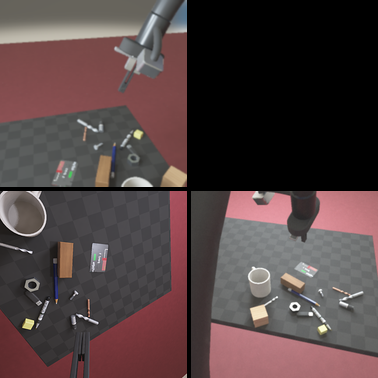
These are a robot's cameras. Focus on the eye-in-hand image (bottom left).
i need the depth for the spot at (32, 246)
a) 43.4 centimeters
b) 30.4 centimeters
b)
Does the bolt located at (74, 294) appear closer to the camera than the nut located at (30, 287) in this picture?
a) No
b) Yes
a)
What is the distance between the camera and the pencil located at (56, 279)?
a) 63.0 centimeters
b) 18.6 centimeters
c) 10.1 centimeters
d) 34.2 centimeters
d)
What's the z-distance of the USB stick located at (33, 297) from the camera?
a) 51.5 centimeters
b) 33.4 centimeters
b)
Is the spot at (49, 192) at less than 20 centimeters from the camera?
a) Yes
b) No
b)
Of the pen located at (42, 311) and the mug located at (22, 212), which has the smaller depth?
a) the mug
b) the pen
a)
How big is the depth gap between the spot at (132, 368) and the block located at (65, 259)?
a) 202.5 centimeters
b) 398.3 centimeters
a)
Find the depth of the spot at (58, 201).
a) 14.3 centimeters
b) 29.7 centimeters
b)
